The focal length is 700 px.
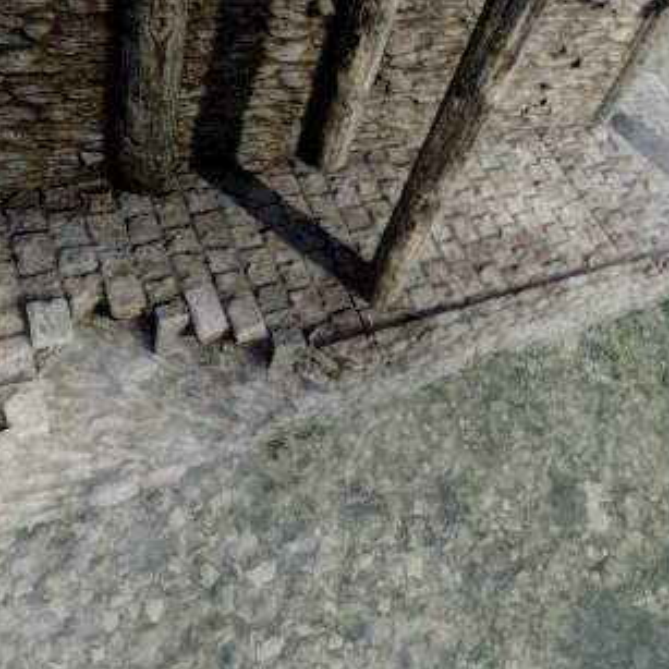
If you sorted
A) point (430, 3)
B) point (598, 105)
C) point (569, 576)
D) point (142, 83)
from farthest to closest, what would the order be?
point (598, 105) → point (569, 576) → point (430, 3) → point (142, 83)

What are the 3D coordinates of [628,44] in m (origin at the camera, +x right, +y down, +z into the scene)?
(4.22, -4.16, 9.00)

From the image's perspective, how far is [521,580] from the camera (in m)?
7.88

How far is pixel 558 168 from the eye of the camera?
9.64 m

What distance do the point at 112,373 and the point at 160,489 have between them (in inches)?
49.3

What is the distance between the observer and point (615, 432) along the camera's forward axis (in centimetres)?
893

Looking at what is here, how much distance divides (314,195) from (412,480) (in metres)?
3.48

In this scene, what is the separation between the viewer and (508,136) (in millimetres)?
9727

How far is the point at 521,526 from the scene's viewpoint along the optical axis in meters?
8.16

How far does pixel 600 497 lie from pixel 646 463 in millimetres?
932

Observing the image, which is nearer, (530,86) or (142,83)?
(142,83)

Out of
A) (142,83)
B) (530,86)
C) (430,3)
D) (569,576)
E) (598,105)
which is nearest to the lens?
(142,83)

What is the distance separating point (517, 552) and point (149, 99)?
6.12 m

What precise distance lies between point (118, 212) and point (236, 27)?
2.33m

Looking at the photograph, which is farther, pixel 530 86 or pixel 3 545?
pixel 530 86

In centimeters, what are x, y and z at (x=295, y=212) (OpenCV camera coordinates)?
(-41, -145, 812)

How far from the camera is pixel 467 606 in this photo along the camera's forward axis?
302 inches

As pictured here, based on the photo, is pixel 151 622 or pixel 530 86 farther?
pixel 530 86

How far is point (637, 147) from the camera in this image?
34.1 feet

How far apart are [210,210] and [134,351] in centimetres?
167

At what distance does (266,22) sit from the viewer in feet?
21.5

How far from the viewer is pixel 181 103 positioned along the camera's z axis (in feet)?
23.3

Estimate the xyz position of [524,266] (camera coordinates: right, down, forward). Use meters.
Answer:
(2.42, -0.87, 8.54)
